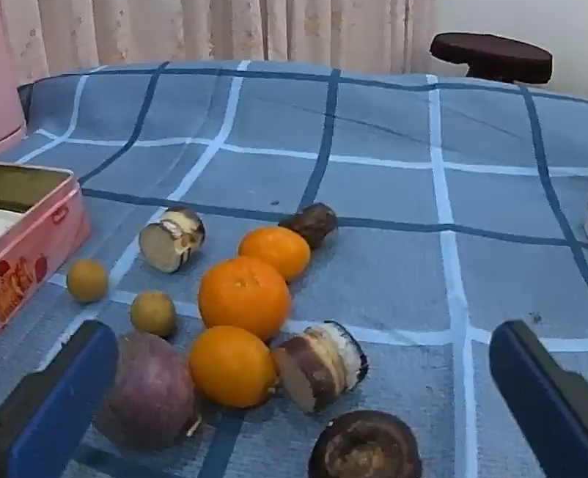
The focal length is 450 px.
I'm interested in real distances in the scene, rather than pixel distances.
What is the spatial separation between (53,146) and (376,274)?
395 millimetres

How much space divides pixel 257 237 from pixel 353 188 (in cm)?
13.1

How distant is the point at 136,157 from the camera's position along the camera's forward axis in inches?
16.65

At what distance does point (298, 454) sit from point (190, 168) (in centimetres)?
28.0

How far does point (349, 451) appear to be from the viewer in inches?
5.98

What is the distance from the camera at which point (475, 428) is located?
177 mm

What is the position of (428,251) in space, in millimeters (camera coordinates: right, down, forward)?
(89, 9, 289)

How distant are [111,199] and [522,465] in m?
0.34

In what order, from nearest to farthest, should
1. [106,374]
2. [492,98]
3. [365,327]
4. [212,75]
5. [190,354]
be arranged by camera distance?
[106,374] → [190,354] → [365,327] → [492,98] → [212,75]

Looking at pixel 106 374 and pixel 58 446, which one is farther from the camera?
pixel 106 374

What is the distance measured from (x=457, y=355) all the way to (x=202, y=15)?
4.653ft

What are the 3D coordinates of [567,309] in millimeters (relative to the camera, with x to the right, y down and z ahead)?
(167, 47, 238)

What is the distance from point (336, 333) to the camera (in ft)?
0.64

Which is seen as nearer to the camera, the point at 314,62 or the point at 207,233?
the point at 207,233

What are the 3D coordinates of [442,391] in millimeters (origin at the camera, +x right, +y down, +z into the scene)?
(71, 74, 200)

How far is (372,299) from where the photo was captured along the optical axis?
256mm

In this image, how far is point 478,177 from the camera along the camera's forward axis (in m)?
0.37

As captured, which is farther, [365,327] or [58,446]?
[365,327]

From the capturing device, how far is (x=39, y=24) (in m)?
0.93

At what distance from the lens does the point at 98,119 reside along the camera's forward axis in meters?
0.48

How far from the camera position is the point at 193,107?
467 mm

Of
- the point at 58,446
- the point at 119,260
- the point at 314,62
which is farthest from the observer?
the point at 314,62

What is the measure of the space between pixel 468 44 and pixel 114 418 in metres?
2.19
